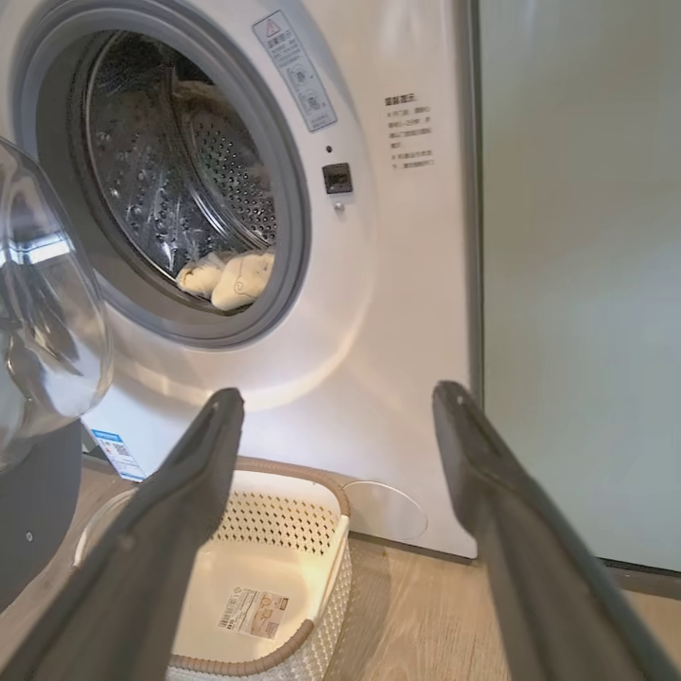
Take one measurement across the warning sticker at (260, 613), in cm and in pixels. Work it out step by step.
Physical size: about 7.5 cm
Edges: (226, 606), (282, 618)
Apparent size = sqrt((282 - 226)^2 + (618 - 606)^2) = 57 px
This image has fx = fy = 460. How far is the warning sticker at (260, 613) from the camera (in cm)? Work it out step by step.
Depth = focal length * physical size / apparent size = 460 * 7.5 / 57 = 60.5 cm
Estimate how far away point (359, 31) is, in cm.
28.0
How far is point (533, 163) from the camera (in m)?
0.290
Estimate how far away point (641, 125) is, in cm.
25.9
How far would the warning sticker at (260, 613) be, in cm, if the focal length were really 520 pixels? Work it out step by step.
Depth = focal length * physical size / apparent size = 520 * 7.5 / 57 = 68.4 cm
